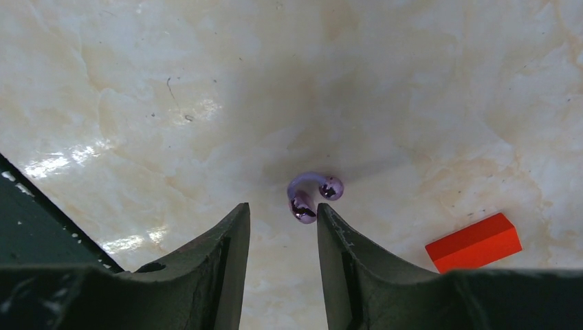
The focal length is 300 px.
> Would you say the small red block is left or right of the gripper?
right
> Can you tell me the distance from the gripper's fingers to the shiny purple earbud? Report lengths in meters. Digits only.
0.029
